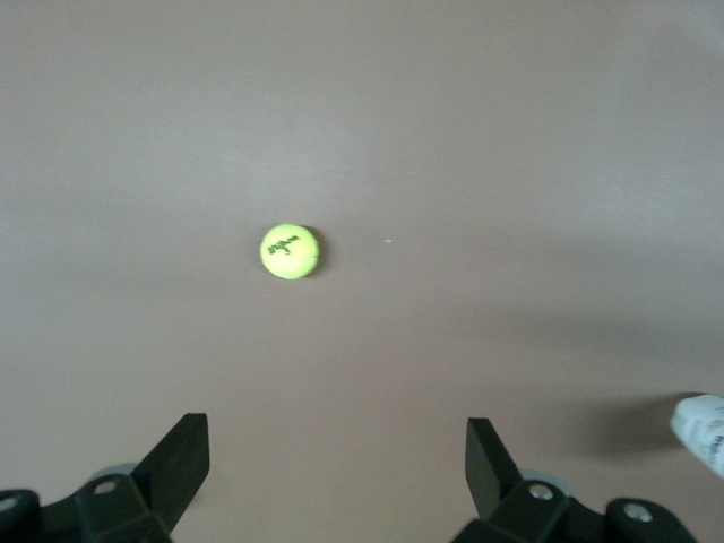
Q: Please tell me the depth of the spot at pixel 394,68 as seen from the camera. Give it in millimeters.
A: 535 millimeters
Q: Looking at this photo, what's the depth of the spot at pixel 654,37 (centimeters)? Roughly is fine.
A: 49 centimeters
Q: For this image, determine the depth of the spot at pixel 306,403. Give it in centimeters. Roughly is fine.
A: 62 centimeters
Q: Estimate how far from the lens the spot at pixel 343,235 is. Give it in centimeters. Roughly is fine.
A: 58 centimeters
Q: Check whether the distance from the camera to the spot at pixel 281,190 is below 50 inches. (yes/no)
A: yes
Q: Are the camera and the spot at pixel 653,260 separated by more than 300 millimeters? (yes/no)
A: yes
